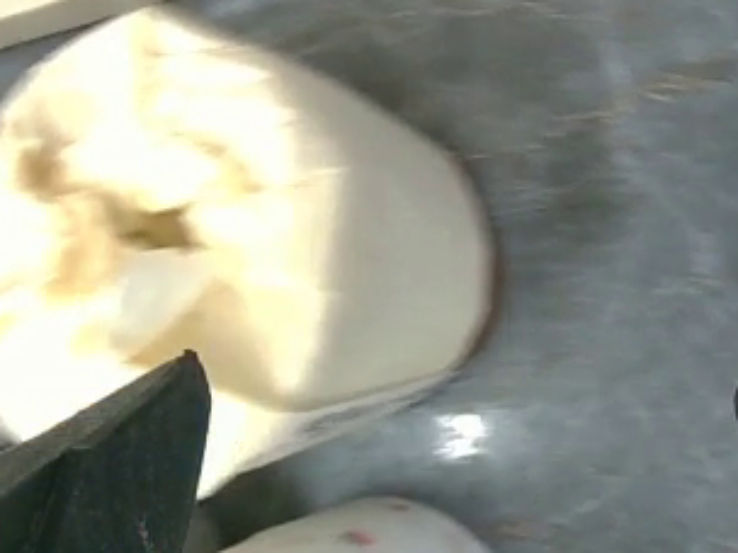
Input: How much distance separates the camera from point [142, 23]? No need to be exact.
Output: 24 centimetres
Input: Tell me how far into the scene point [559, 78] sits, measured from the camera. No need to be exact.
Output: 31 centimetres
Input: So how far is point [486, 389] from point [396, 13]? No need to be exact.
Output: 13 centimetres
Input: How far does the camera sit from point [299, 299]? No need to be exact.
Output: 22 centimetres
Input: Farther one, point [486, 389] or point [297, 110]?
Output: Point [486, 389]
Input: At what distance from the camera does point [394, 394] appear? No need to be exact.
Output: 28 centimetres
Input: How long would a straight line from point [299, 299] to point [142, 23] be? No need to be exact.
Output: 8 centimetres
